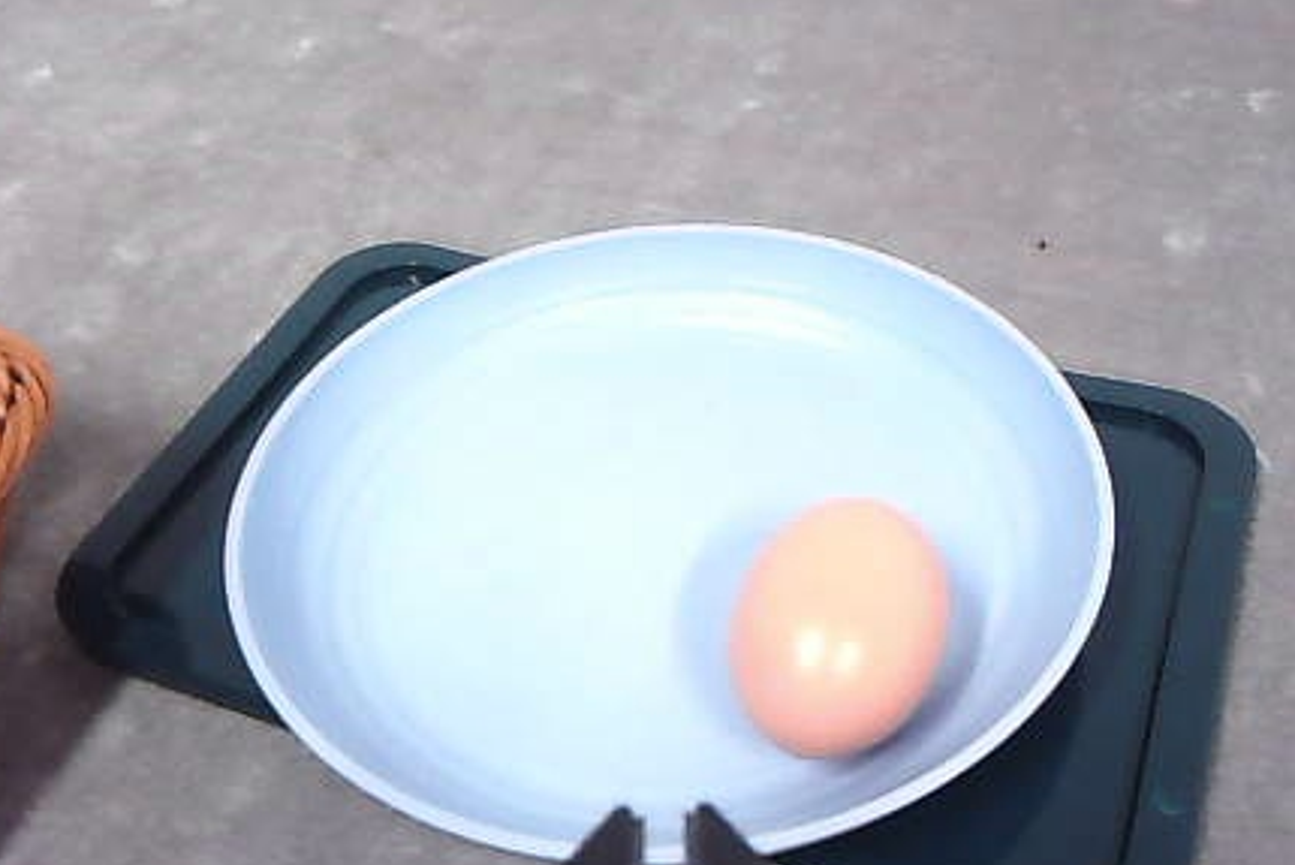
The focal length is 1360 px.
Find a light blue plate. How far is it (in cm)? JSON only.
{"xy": [501, 513], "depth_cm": 34.0}
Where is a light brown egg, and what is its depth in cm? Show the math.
Pixel: (844, 613)
Edge pixels: (782, 746), (899, 511)
Size in pixels = √((899 − 782)² + (746 − 511)²) = 263 px
True size ≈ 5.4 cm
Distance = focal length × true size / size in pixels = 1360 × 5.4 / 263 = 27.9 cm
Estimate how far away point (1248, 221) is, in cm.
41.1
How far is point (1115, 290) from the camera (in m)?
0.394
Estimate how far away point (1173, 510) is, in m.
0.331
